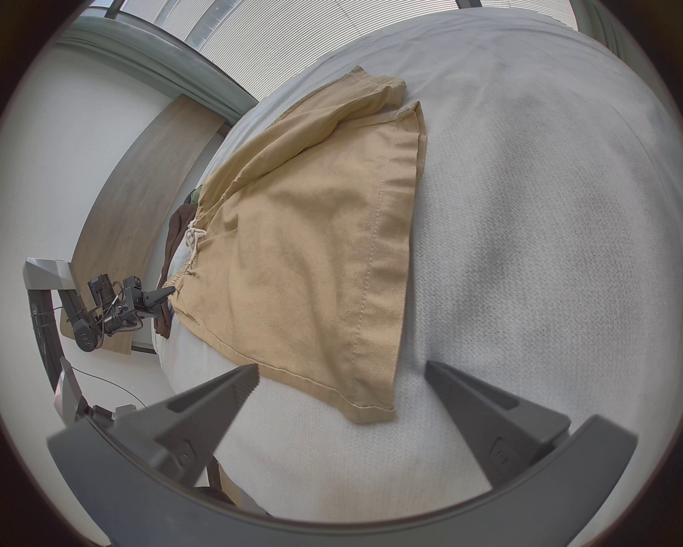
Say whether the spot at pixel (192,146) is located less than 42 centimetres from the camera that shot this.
nope

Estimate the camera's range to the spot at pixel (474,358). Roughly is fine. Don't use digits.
seven centimetres

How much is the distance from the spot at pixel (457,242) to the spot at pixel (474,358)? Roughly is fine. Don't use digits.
six centimetres

